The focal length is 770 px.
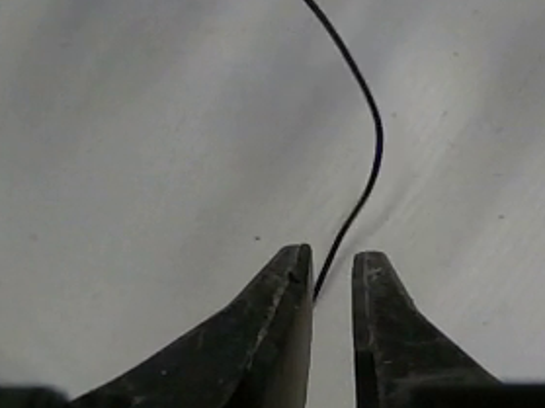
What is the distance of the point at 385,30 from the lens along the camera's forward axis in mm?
312

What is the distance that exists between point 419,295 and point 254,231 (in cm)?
7.2

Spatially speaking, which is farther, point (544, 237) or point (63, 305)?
point (63, 305)

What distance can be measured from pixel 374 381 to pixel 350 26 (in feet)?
0.825

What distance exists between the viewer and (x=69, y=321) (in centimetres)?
33.4

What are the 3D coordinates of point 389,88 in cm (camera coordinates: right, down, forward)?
(4.8, -4.7, 30.8)

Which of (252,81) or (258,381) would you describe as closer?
(258,381)

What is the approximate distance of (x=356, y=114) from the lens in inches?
12.24

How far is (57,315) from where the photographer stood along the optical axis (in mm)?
336

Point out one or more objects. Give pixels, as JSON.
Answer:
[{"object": "thin black cord", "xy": [379, 135]}]

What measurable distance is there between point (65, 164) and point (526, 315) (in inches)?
8.01

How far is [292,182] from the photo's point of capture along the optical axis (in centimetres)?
31.5

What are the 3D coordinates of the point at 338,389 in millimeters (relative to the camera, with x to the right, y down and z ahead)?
(26, 72, 300)

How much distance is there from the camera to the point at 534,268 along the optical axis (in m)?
0.285

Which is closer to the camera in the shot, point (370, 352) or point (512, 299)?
point (370, 352)

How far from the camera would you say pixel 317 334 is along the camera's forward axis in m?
0.304

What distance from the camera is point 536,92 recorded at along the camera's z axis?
0.959 feet
